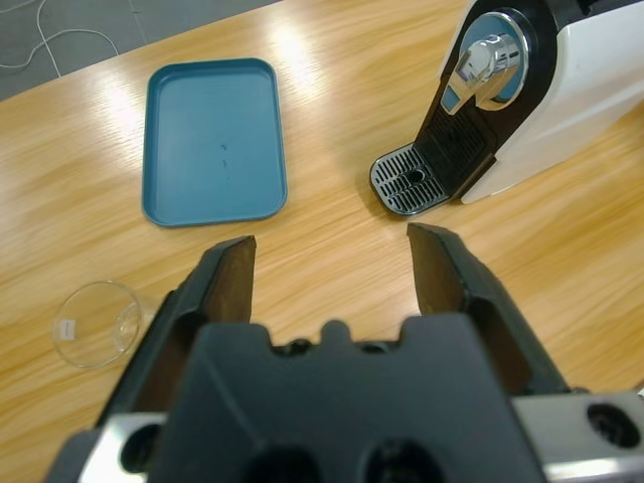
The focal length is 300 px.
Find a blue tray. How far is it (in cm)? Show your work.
Location: (213, 151)
Edges: (144, 148), (281, 136)
Apparent size = sqrt((281 - 144)**2 + (148 - 136)**2) = 138 px
True size ~ 17.0 cm
Distance from the camera = focal length * true size / apparent size = 300 * 17.0 / 138 = 37.0 cm
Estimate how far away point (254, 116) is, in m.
0.391
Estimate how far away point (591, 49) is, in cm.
17.7
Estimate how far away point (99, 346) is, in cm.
31.4
